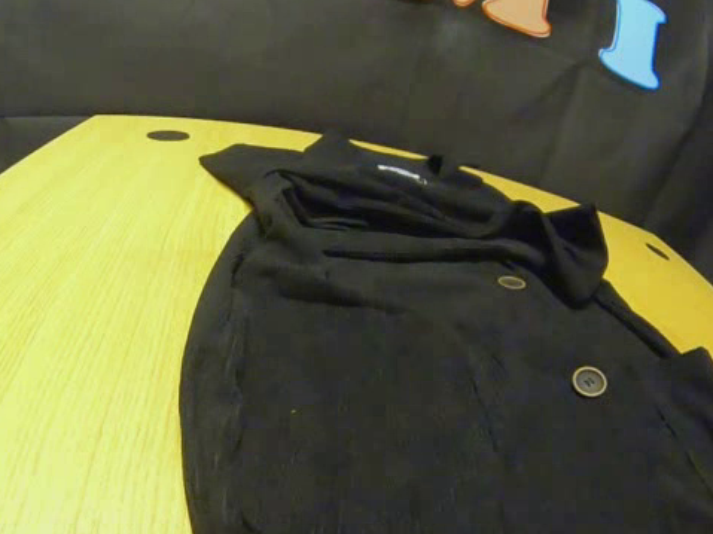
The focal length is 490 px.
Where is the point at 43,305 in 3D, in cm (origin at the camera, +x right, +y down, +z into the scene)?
(-15.5, 1.5, 19.9)

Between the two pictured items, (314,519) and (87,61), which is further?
(87,61)

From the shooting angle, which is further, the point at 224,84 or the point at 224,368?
the point at 224,84

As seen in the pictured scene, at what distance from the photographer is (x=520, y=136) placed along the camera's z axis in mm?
816

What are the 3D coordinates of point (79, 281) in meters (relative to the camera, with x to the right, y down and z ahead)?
(-0.148, 0.003, 0.225)

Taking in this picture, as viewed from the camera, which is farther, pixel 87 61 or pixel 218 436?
pixel 87 61

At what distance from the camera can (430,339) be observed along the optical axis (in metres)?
0.25

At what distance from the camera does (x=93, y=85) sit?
0.62m

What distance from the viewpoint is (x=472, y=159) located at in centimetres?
83.9

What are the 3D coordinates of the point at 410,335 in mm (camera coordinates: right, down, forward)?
(29, 40, 248)

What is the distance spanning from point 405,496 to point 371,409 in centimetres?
4.7

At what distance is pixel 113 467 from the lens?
0.438 feet

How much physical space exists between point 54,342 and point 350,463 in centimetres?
14.5

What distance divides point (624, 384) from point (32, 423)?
1.087ft

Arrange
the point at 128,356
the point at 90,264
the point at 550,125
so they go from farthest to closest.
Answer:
the point at 550,125 > the point at 90,264 > the point at 128,356

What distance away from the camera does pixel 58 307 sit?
0.660 ft

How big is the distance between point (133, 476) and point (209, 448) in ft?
0.10

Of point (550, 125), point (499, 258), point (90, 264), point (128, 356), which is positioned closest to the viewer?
point (128, 356)

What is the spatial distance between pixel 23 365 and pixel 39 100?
67.3cm

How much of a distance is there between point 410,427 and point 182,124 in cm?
58.1

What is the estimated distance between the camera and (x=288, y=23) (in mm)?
649

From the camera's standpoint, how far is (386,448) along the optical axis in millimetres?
176

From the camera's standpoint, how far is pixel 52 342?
0.18 meters
